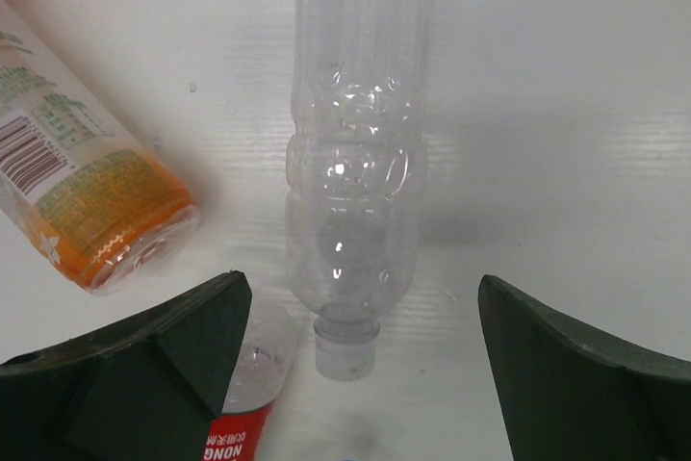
Poking the barcode so it drifts away from the bottle near x=356, y=151: right or left side, as the camera sees it?
A. left
B. right
B.
To bring the white cap near x=345, y=360 into the middle of the view after focusing on the barcode, should I tell the operator to pan left or right?
A. left
B. right
B.
If a ripple spread out evenly in all directions from the camera, which object would it pass first, the white cap near x=345, y=360 or the barcode?
A. the white cap
B. the barcode
B.
Which of the white cap near x=345, y=360 or the barcode would a wiper moving upward from the image's bottom border reach sooner?
A. the white cap
B. the barcode
A.
